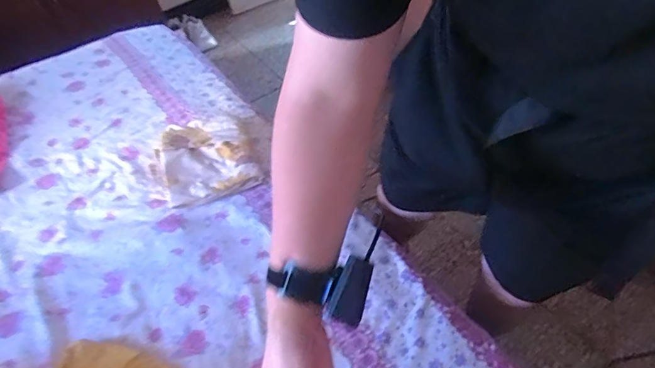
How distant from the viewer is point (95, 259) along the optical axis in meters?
0.81

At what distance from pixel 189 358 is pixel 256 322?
11.4 cm

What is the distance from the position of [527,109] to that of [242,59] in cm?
233.8

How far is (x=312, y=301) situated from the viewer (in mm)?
429

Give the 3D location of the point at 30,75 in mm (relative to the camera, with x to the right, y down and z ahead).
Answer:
(-887, -324, 1272)

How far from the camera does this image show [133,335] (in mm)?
691

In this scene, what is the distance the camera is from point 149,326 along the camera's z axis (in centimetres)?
70.4

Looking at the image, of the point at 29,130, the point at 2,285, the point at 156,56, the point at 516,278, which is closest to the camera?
the point at 516,278

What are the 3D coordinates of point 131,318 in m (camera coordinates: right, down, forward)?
(-0.328, 0.226, 0.713)

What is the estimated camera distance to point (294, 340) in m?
0.41

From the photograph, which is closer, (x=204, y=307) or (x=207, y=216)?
(x=204, y=307)

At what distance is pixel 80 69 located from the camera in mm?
1300

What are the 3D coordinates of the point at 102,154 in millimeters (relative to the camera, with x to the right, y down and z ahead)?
(-526, -68, 996)

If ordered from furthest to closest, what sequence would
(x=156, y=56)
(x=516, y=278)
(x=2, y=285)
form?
(x=156, y=56)
(x=2, y=285)
(x=516, y=278)

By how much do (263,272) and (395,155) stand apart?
31.5 centimetres

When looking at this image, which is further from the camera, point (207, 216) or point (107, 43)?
point (107, 43)

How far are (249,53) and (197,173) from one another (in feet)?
6.16

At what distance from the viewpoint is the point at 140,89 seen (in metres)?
1.19

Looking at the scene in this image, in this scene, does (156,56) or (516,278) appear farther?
(156,56)

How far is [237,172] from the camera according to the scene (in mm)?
868

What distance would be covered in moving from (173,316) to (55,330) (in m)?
0.20

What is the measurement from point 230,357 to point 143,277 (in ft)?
0.76

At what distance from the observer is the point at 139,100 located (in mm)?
1146
